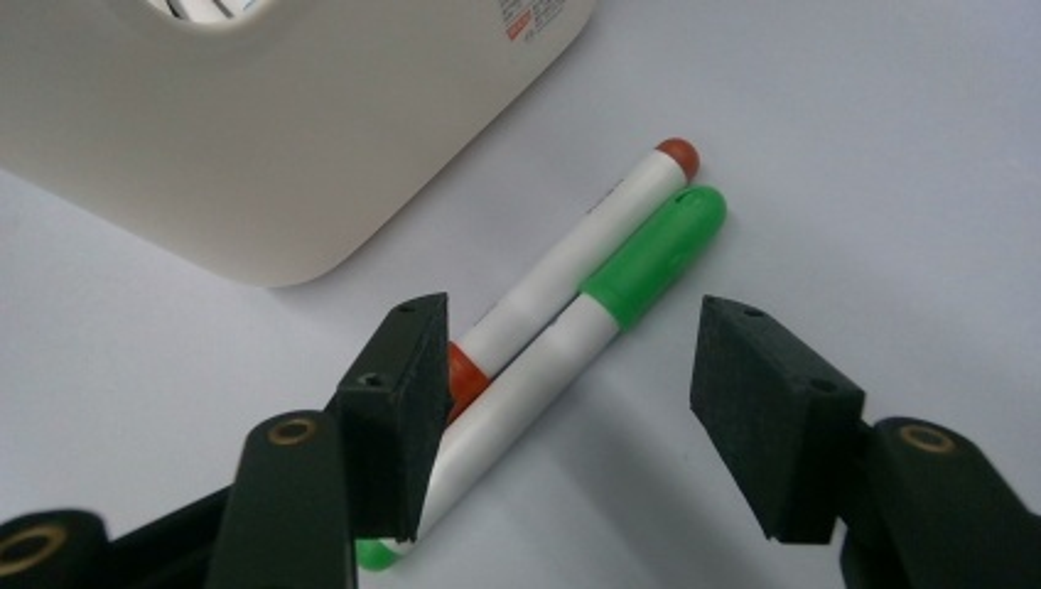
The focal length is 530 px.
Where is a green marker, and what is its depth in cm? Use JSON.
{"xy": [639, 271], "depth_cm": 13.9}
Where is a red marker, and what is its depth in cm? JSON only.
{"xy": [578, 258], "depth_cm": 14.4}
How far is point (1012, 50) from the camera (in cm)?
15.5
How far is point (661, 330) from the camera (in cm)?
14.6
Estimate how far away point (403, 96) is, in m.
0.136
